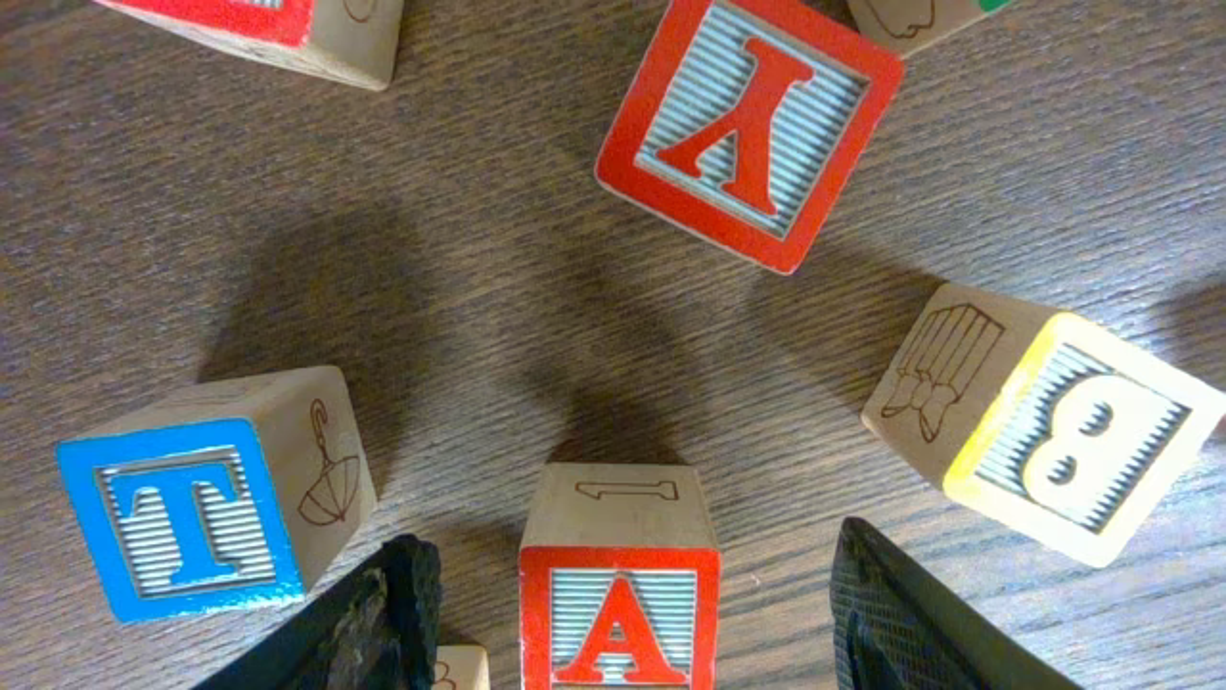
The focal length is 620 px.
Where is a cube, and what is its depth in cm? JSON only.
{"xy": [619, 552], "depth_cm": 9.2}
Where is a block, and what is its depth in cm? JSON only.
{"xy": [1044, 420], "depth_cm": 8.7}
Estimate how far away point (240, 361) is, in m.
0.118
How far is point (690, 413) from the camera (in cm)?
11.9
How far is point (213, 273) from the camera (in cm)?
11.5
